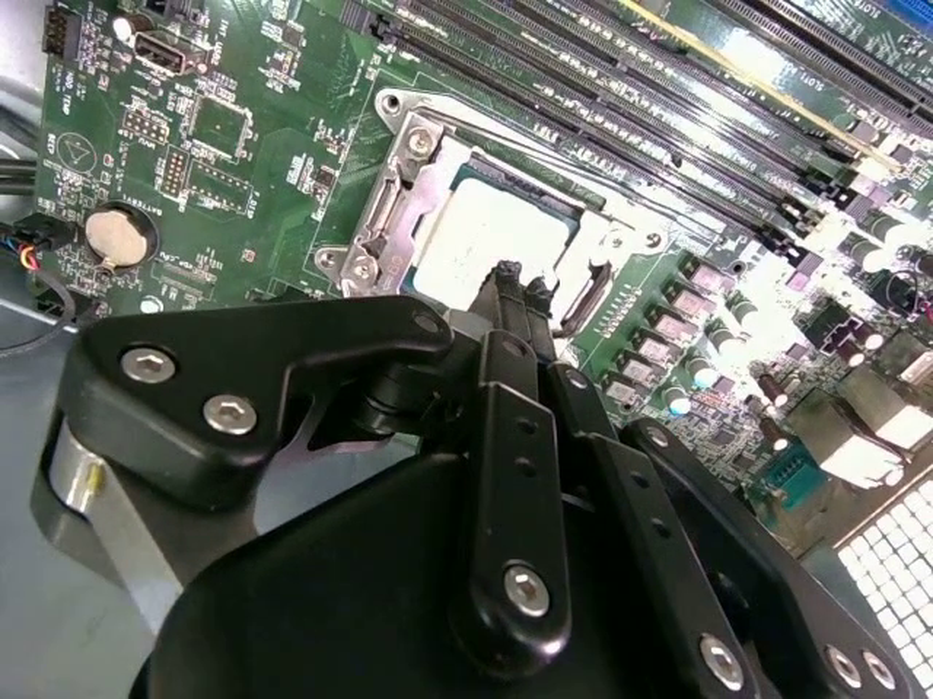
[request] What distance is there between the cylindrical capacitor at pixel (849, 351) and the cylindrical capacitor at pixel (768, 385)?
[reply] 1.1 inches
